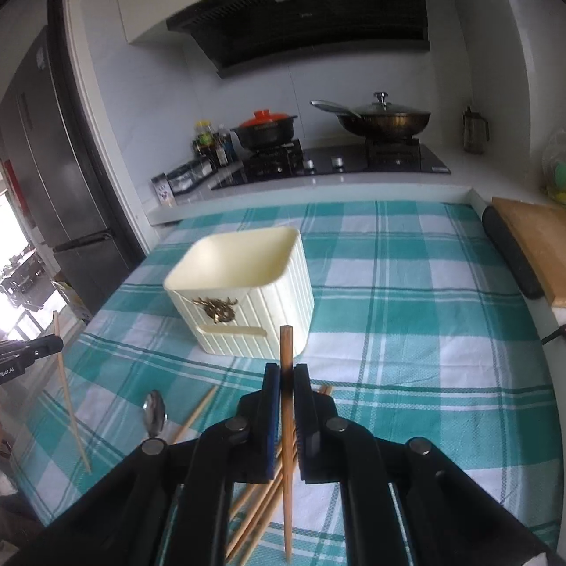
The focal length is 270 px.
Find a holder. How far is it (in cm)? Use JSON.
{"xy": [245, 294], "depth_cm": 27.5}
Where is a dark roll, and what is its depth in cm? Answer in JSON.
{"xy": [509, 255], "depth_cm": 33.5}
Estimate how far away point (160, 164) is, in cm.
88.9
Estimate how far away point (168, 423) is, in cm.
30.2
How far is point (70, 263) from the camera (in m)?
1.192
